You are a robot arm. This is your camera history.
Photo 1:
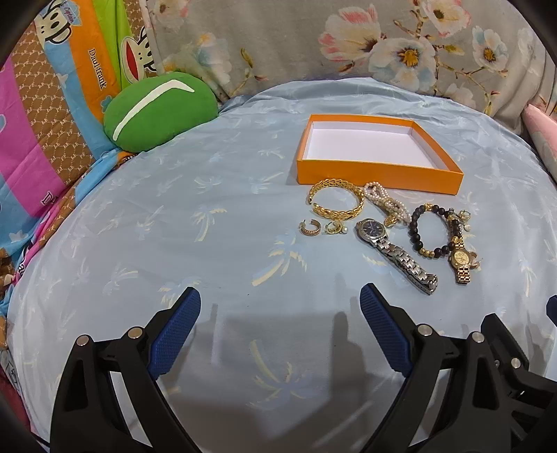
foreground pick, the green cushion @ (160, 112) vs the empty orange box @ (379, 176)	The empty orange box.
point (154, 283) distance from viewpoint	16.7cm.
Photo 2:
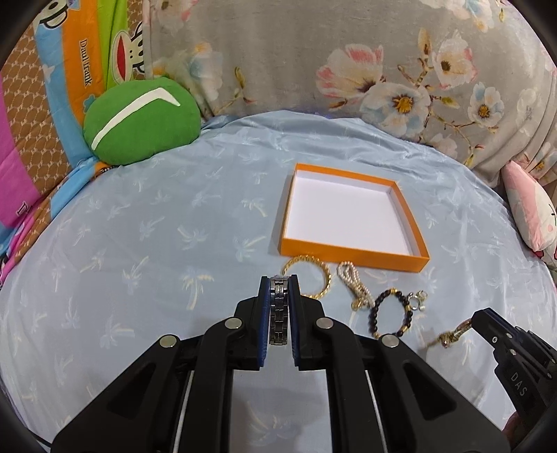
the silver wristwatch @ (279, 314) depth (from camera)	10.4cm.
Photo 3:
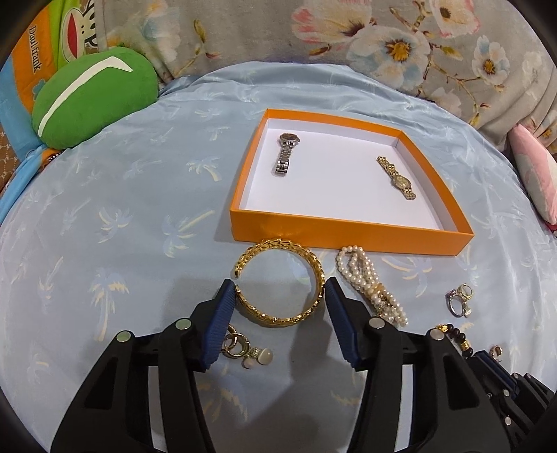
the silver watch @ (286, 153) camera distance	23.0cm.
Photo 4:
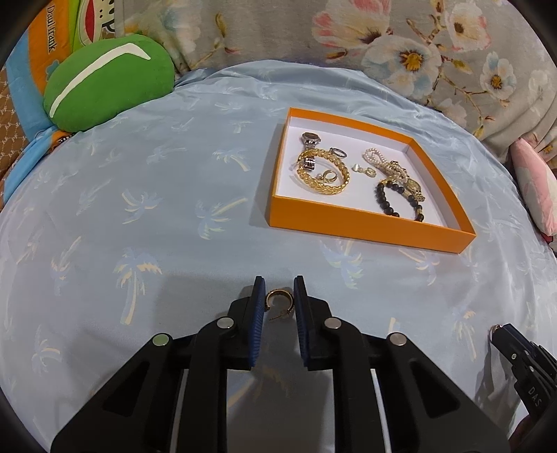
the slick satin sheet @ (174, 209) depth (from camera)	16.8cm.
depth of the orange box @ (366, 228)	15.5cm.
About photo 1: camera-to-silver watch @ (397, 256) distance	14.7cm.
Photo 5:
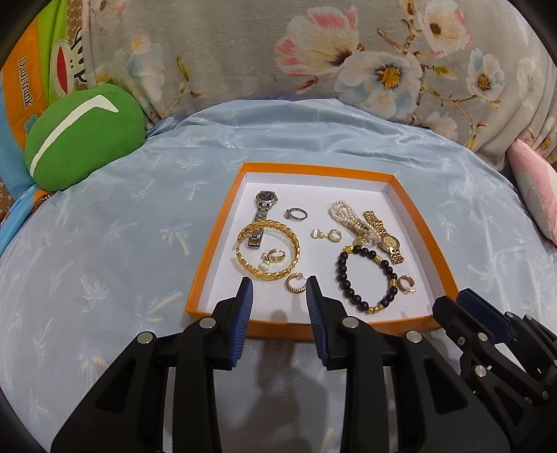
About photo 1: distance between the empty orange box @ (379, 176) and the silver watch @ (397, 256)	10.4cm.
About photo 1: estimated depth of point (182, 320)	9.0cm.
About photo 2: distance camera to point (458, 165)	51.7cm.
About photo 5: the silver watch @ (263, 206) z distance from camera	24.0cm.
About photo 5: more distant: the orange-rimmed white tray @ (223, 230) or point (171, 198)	Point (171, 198).
